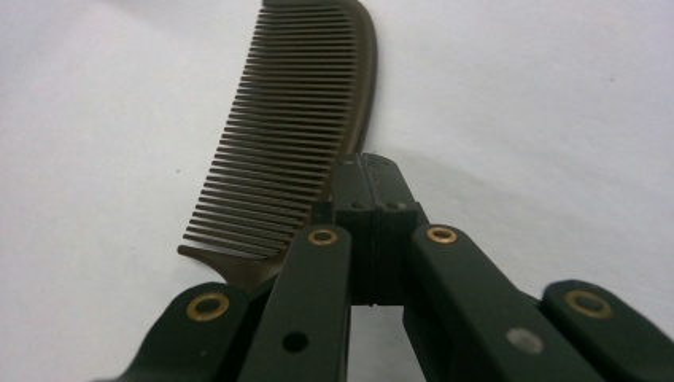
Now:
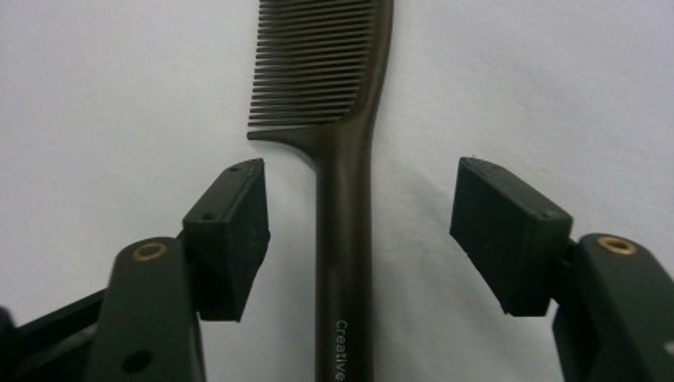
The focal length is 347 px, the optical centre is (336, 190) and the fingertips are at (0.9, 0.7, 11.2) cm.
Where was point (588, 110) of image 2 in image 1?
[535, 191]
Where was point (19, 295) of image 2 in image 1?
out of view
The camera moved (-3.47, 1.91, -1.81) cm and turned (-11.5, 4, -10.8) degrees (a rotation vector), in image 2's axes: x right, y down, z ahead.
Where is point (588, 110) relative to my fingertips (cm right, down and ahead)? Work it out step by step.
Same point in image 1: (535, 191)
Lens distortion: small
Without the rotation = (535, 191) rotated by (11.5, -4, 10.8) degrees = (509, 157)
Shift in x = 509 - 588 = -79 px
Pixels from centre = 509 - 336 = 173 px
Depth = (focal length * move right - pixels from centre * move ahead) / shift = (347 * (-3.47) - 173 * (-1.81)) / (-79) = (-1204.09 - (-313.13)) / (-79) = -890.96 / (-79) = 11.3 cm
Right of the camera = (x - centre x) * depth / focal length = (588 - 336) * 11.3 / 347 = 8.2 cm
Down from the camera = (y - centre y) * depth / focal length = (110 - 190) * 11.3 / 347 = -2.6 cm
From the fingertips = (right, down, depth) - fingertips = (8.2, -2.6, 11.3) - (0.9, 0.7, 11.2) = (7.3, -3.3, 0.1) cm
Between the fingers? no
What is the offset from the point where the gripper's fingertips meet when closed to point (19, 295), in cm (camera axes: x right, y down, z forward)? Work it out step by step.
Same point in image 1: out of view, so can't triangulate
Estimated depth: about 13.4 cm
Right of the camera = (x - centre x) * depth / focal length = (19 - 336) * 13.4 / 347 = -12.2 cm
Down from the camera = (y - centre y) * depth / focal length = (295 - 190) * 13.4 / 347 = 4.1 cm
From the fingertips = (right, down, depth) - fingertips = (-12.2, 4.1, 13.4) - (0.9, 0.7, 11.2) = (-13.1, 3.4, 2.2) cm
Between the fingers? no
